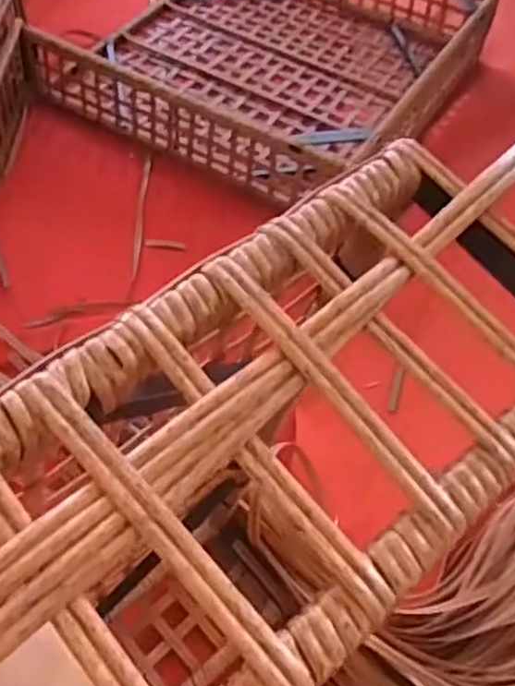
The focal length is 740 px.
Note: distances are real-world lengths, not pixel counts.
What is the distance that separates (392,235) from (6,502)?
6.94 inches

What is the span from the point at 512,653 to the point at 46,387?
0.75 m

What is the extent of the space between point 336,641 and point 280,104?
1263 millimetres

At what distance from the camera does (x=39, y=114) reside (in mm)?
1285

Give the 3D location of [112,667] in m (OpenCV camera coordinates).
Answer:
(-0.041, 0.092, 0.210)

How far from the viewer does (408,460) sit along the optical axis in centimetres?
25.7

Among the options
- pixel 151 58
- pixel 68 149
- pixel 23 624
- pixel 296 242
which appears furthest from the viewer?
pixel 151 58

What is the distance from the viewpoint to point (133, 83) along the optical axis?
120.8 centimetres

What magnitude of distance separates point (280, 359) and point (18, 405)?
0.09m

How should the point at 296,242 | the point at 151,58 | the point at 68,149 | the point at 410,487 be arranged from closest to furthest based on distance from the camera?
the point at 410,487, the point at 296,242, the point at 68,149, the point at 151,58

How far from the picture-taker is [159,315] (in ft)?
0.88

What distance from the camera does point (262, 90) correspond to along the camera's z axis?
1396 millimetres

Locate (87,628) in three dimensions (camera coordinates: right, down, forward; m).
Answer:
(-0.049, 0.082, 0.213)

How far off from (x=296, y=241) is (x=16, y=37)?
44.28 inches

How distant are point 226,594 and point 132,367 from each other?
0.268 feet

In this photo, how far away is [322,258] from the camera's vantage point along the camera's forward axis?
0.29 m

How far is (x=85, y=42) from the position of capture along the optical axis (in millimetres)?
1423

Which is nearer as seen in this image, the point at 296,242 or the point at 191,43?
the point at 296,242

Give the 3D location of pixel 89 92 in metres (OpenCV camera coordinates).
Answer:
(-0.291, -0.434, 1.265)

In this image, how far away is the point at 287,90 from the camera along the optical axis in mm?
1405

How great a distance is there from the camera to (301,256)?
290 mm

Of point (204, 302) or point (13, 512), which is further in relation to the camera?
point (204, 302)

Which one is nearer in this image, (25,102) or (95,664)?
(95,664)
